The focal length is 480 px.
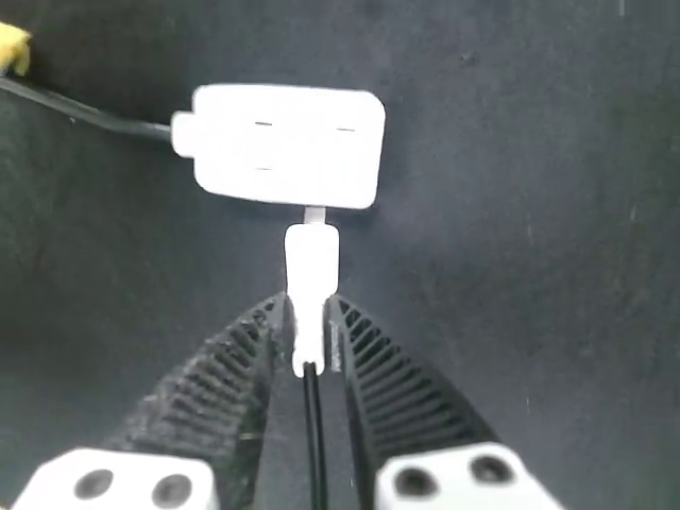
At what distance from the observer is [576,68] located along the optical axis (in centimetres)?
13.8

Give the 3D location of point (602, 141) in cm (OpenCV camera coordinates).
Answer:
(8.0, -3.2, 14.4)

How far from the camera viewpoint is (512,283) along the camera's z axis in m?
0.16

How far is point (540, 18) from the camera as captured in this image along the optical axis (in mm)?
134

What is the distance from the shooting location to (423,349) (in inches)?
6.49

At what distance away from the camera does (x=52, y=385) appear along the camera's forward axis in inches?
6.71

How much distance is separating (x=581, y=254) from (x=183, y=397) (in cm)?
12.7

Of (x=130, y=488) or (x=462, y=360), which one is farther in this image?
(x=462, y=360)

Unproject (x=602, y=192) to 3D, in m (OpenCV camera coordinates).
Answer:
(0.082, -0.017, 0.148)

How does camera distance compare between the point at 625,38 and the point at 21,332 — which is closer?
the point at 625,38

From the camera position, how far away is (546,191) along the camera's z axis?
14.8 cm

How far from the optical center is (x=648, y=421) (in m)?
0.17

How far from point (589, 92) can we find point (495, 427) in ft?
0.38

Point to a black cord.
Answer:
(312, 425)

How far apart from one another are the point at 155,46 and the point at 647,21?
13.8cm

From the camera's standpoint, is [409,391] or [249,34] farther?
[249,34]

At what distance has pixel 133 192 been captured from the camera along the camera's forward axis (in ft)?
0.49

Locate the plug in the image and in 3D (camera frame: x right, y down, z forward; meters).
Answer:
[312,271], at (-0.006, 0.006, 0.127)

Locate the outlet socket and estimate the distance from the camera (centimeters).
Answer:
(279, 146), 12.5 centimeters

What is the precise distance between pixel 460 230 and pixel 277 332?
0.229 ft
